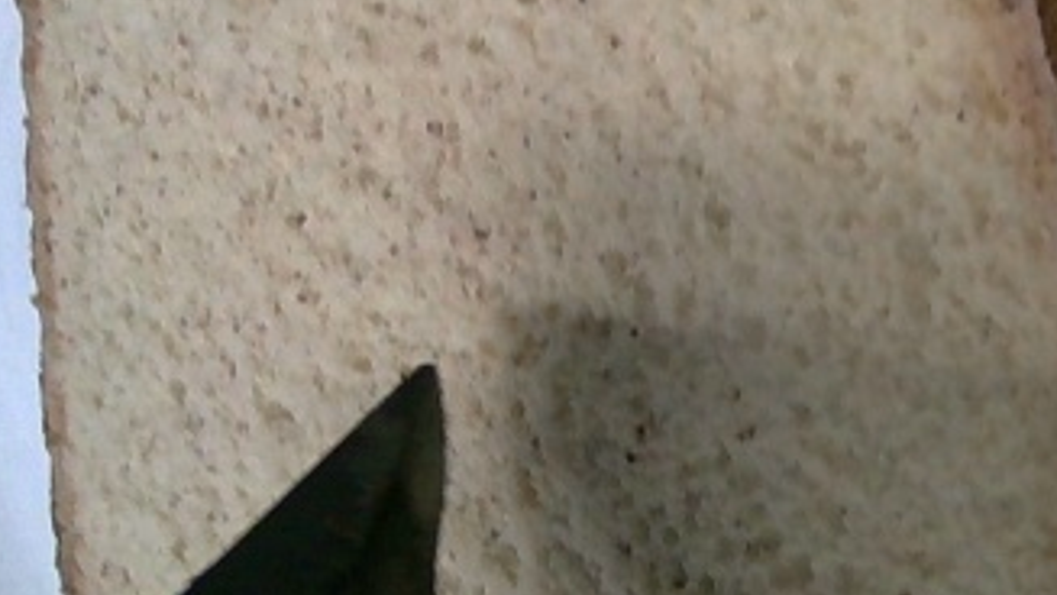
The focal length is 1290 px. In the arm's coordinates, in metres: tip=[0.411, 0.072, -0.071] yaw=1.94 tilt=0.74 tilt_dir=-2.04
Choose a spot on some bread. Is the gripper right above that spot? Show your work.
Bread: pixel (696, 105)
Going straight down, the gripper lands at: (774, 401)
Error right in the image ~ -0.004 m
Error up in the image ~ 0.023 m
Image right, in the arm's axes = (cos(yaw), sin(yaw)) = (cos(1.94), sin(1.94)) = (-0.361, 0.933)
Image up, in the arm's axes = (-sin(yaw), cos(yaw)) = (-0.933, -0.361)
Move = error right * image right + error up * image up = -0.004 * (-0.361, 0.933) + 0.023 * (-0.933, -0.361) = (-0.020, -0.012) m
Target = tip + move = (0.411, 0.072) + (-0.020, -0.012) = (0.391, 0.060) m
Length of the move = sqrt((-0.020)**2 + (-0.012)**2) = 0.023 m
Lined up (within 0.02 m)? 0.023 >= 0.02, so no
